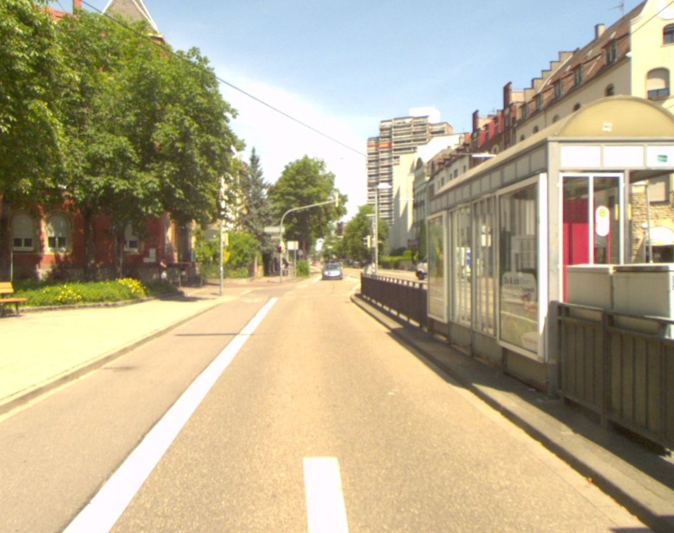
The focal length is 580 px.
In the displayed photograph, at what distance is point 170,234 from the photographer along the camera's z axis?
4155cm

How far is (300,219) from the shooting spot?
204ft

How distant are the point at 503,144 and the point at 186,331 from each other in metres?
57.9

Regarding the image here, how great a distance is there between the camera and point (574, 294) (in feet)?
18.0

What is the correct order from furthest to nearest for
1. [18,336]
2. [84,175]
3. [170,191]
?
[170,191] > [84,175] > [18,336]

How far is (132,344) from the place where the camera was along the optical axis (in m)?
11.1

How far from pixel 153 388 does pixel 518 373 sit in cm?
458

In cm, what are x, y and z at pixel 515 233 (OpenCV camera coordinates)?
(190, -36, 647)

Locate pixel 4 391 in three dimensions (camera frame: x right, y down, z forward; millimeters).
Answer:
(-4178, 1563, 6912)

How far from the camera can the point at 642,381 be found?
4.35 m

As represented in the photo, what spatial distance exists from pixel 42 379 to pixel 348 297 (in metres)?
18.6

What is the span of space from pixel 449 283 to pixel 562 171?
4.08 meters

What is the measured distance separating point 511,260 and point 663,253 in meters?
38.9

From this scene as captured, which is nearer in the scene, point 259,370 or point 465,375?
point 465,375

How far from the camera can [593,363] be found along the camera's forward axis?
16.3 feet

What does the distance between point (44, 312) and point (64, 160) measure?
15.7ft

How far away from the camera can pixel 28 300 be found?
15.2 m

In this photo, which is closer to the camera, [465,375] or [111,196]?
[465,375]

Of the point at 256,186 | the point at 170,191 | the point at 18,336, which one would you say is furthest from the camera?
the point at 256,186

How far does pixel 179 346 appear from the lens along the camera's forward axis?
11421 mm

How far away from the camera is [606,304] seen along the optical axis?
497cm

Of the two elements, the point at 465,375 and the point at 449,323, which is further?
the point at 449,323

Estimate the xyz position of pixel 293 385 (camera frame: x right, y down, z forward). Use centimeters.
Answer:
(-62, 158, 772)
